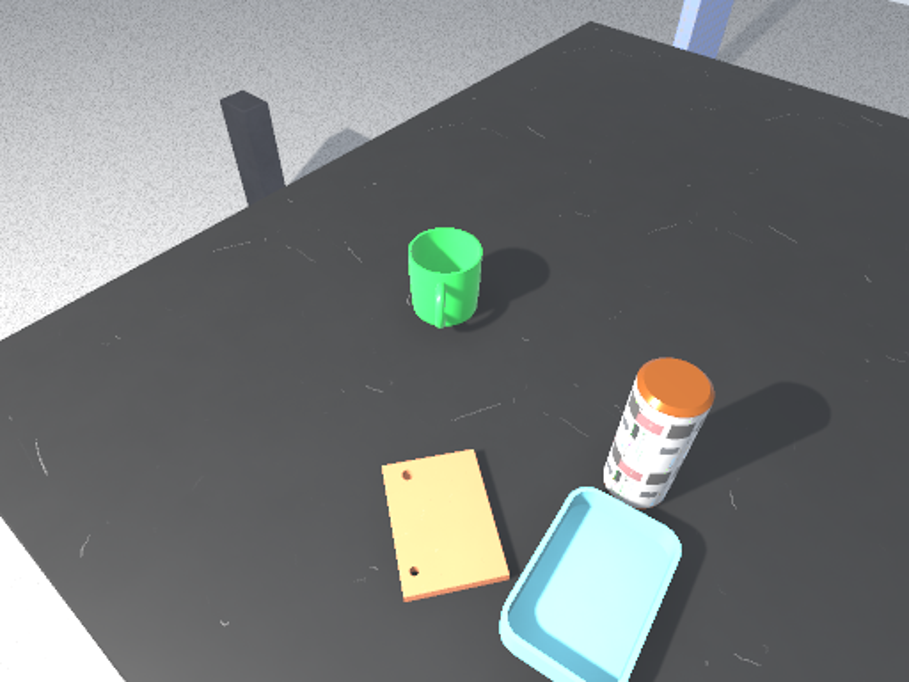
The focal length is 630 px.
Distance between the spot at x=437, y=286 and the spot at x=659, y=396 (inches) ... 9.9
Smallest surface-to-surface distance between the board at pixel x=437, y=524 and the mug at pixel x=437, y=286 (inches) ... 5.2
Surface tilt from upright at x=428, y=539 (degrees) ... 90
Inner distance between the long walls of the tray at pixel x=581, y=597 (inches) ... 3.3
